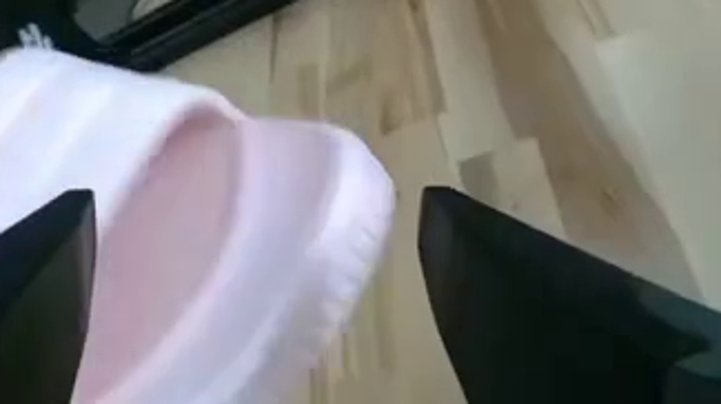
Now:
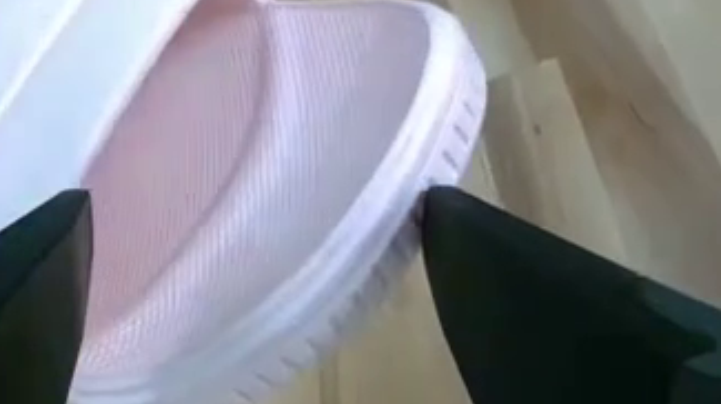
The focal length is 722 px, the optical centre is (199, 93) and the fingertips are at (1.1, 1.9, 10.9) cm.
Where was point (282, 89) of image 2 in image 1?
[249, 188]
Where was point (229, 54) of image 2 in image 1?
[207, 162]
